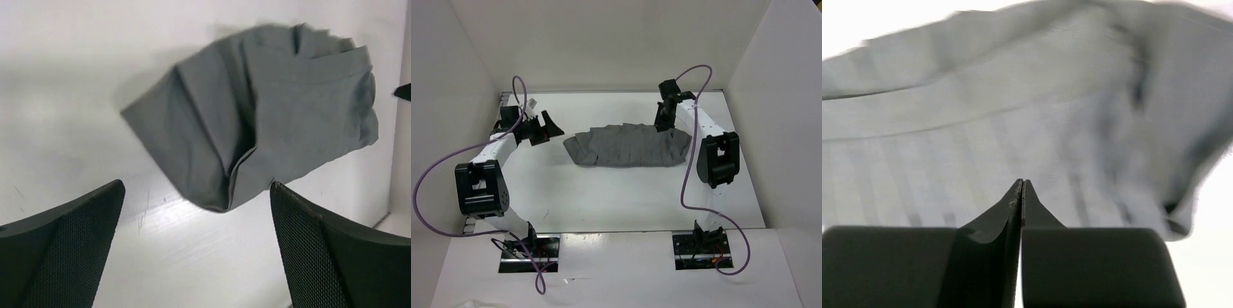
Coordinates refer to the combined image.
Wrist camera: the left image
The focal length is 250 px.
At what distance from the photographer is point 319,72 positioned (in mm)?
389

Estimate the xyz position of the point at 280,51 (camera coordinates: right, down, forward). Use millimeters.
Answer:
(106, -147, 352)

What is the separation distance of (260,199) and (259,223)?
0.122ft

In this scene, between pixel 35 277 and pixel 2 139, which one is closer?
pixel 35 277

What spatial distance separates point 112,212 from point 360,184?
64.6cm

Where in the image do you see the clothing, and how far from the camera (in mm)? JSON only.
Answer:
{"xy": [270, 121], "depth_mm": 307}

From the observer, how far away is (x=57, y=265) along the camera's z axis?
0.083 m

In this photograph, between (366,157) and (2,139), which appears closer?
(2,139)

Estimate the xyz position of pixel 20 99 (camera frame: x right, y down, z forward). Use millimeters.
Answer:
(-136, -42, 183)

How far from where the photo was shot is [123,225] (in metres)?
0.246

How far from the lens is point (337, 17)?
44.9 centimetres

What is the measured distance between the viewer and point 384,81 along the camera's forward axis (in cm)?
62.9

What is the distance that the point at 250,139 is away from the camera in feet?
1.035

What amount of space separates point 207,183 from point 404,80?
726mm

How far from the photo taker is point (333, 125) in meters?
0.439

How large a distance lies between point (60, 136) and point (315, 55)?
381 mm

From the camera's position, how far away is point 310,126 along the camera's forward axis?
386 mm

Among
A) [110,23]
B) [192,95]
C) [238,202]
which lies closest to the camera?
[110,23]
